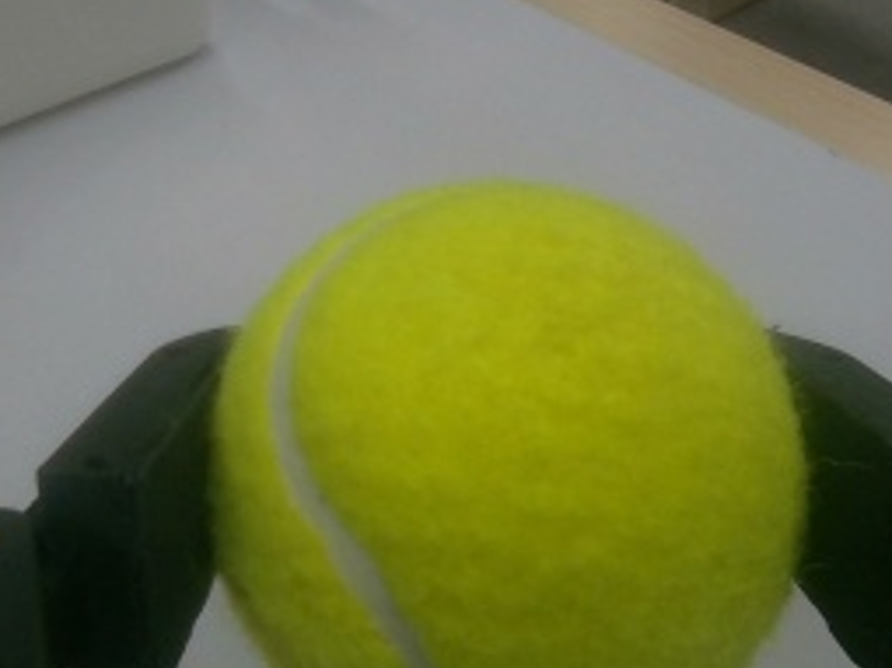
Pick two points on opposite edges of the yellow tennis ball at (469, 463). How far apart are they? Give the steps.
True size ≈ 6.1 cm
Opposite edges: (218, 463), (802, 463)
Size in pixels = 802 - 218 = 584 px
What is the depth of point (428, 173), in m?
0.263
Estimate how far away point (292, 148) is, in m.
0.268
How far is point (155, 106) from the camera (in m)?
0.280
